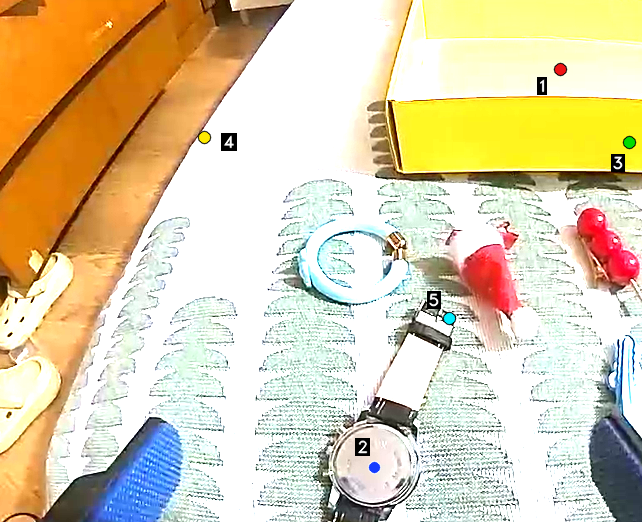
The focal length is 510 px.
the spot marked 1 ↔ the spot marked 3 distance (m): 0.169
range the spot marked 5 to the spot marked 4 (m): 0.313
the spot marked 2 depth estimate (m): 0.200
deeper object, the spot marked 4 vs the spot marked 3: spot marked 4
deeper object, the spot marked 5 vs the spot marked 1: spot marked 1
